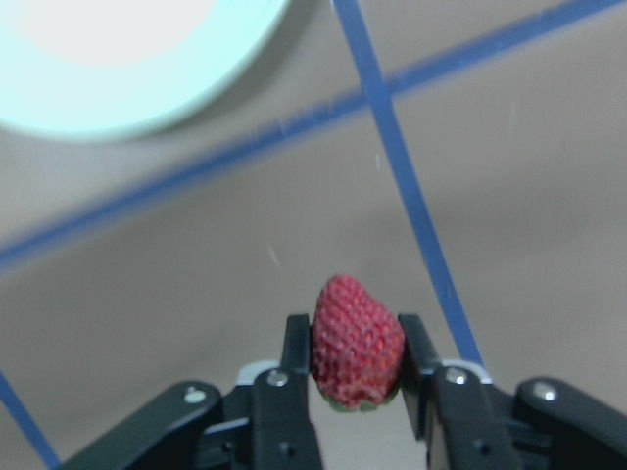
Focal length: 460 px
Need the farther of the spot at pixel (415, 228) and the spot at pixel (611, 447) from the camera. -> the spot at pixel (415, 228)
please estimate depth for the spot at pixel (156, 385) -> 9.2 inches
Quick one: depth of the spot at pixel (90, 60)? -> 7.5 inches
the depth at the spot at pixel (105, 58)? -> 7.5 inches
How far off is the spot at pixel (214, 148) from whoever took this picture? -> 8.1 inches
